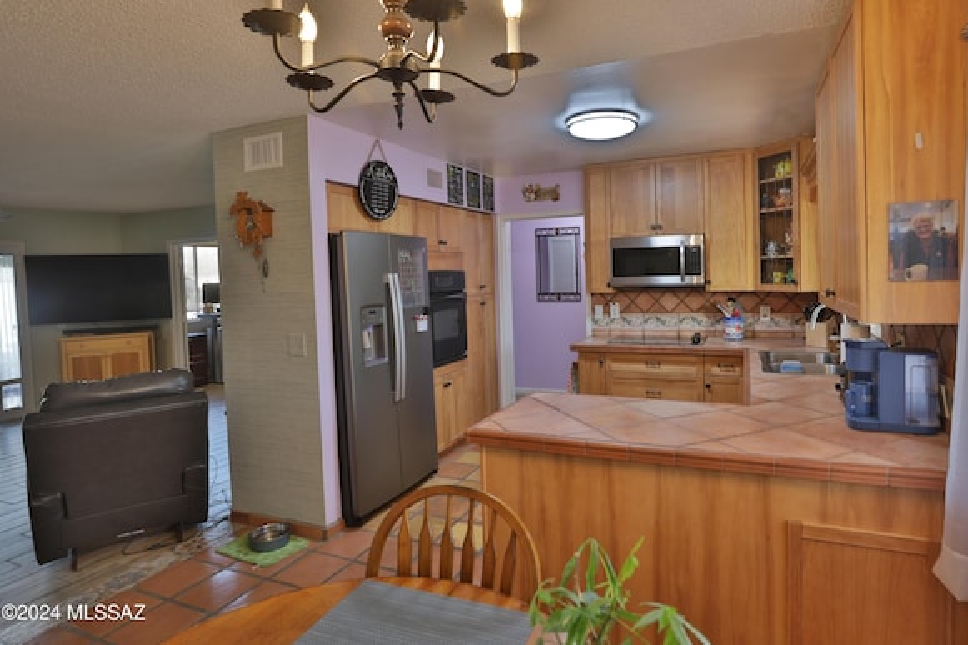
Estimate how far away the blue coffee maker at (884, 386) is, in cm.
164.4
